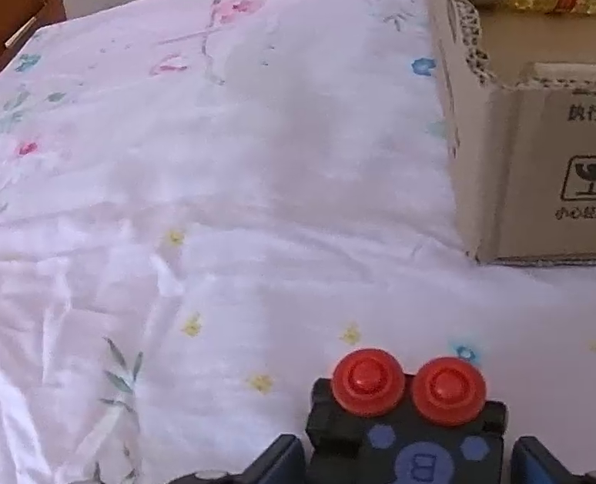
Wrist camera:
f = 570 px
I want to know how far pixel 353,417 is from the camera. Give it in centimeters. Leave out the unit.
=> 13.6
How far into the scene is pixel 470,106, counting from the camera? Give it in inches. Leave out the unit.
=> 6.4
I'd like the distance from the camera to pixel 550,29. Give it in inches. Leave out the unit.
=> 11.3
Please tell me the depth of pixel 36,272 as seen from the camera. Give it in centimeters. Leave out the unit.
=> 22.3
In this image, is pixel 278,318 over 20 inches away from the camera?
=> nope
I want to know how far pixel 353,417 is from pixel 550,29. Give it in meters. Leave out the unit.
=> 0.257
